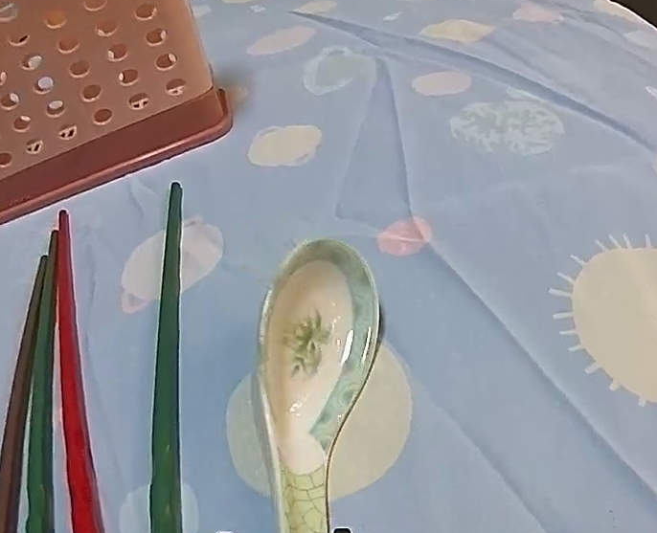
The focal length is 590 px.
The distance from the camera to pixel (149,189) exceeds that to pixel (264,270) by 2.4 inches.
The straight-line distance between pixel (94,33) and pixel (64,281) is 4.7 inches.
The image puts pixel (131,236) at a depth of 9.4 inches.
